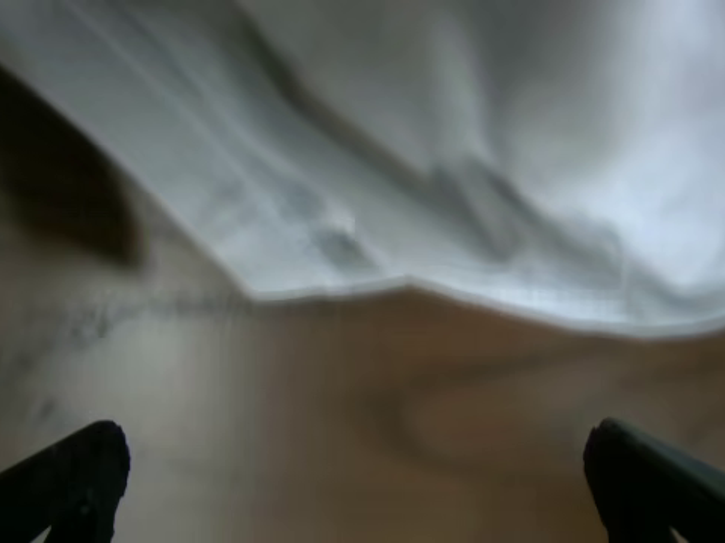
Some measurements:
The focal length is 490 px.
* **real distance the point at column 511, row 471 to the point at column 239, row 332:** 14 centimeters.
* **camera proximity the point at column 239, row 332 vs the point at column 425, row 487:** The point at column 239, row 332.
* **lens-to-point at column 447, row 163 distance:** 13 centimeters.
* **depth to the point at column 21, row 338:** 11 centimeters.
* **the point at column 511, row 471 range from camera:** 21 centimeters.
* **est. distance the point at column 425, row 487 to the point at column 21, row 338:** 15 centimeters.
